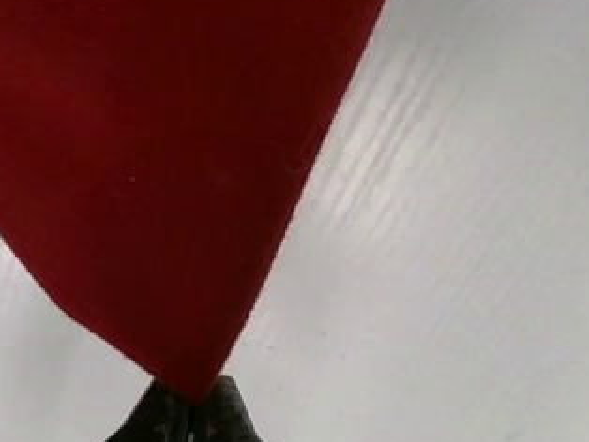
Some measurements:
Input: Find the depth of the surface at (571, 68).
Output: It's about 8.9 inches away.
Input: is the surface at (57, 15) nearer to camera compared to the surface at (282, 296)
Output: yes
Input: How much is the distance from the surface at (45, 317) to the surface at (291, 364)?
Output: 3.4 inches
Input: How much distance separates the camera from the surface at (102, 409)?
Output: Roughly 10.1 inches from the viewpoint.
